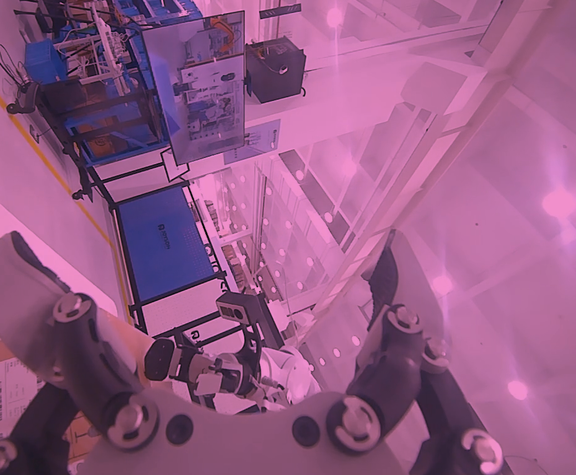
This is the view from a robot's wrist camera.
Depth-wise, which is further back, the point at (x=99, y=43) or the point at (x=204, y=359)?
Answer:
The point at (x=99, y=43).
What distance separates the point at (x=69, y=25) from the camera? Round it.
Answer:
About 3.0 metres.
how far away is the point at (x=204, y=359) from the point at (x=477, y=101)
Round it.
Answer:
About 5.1 metres.
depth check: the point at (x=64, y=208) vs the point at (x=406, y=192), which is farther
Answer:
The point at (x=406, y=192).
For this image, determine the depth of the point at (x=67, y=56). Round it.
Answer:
About 2.7 metres.
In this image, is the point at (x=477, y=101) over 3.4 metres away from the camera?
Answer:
Yes.
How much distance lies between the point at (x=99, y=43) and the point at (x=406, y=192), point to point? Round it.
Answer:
About 4.7 metres.
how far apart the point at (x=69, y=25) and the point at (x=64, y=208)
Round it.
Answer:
About 2.5 metres.
